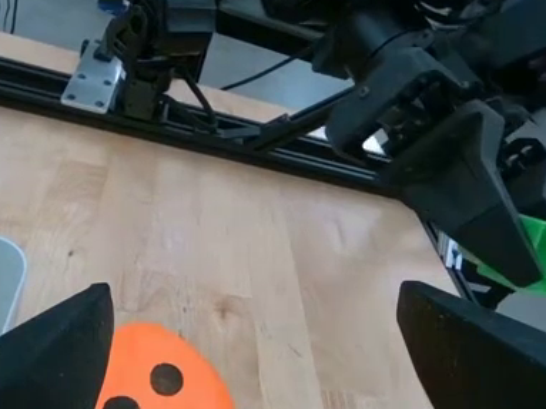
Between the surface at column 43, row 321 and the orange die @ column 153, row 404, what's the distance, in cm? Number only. 14.8
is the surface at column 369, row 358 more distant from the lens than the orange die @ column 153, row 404 yes
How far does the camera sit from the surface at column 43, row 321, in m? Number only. 0.078
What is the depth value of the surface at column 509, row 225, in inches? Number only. 8.3
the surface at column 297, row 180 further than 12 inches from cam yes
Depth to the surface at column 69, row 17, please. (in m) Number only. 2.565
